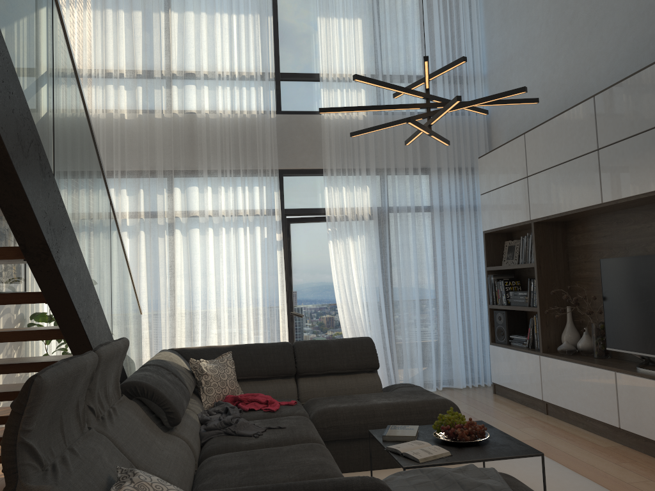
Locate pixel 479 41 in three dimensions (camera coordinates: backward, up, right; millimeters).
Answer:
(-6538, 2348, 1751)

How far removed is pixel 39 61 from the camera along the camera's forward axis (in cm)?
217

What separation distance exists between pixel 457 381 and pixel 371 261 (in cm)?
162

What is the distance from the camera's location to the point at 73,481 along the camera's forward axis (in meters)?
1.65

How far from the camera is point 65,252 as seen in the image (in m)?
2.28

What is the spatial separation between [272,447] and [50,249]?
1477 millimetres

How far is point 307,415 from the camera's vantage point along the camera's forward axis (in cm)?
362

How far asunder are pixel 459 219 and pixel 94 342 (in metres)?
4.51

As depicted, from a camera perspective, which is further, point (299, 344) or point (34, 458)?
point (299, 344)

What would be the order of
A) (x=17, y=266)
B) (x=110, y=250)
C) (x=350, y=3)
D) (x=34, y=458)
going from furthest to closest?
(x=350, y=3), (x=17, y=266), (x=110, y=250), (x=34, y=458)

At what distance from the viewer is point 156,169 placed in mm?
5835

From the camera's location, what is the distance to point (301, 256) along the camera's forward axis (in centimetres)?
648

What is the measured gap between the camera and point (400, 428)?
3184 millimetres

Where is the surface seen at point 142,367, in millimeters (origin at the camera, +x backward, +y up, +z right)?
(-3275, -707, -1065)

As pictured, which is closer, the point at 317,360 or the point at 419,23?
the point at 317,360

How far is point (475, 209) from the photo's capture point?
6.47 m

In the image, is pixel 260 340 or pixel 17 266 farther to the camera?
pixel 260 340

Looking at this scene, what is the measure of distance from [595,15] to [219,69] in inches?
145

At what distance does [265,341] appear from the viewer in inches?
231

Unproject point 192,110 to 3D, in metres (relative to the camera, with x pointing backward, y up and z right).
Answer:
(-6.10, 1.45, -1.46)

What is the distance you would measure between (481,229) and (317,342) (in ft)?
9.10

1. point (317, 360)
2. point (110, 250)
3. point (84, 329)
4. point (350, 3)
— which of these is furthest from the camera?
point (350, 3)

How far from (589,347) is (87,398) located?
3.89 metres
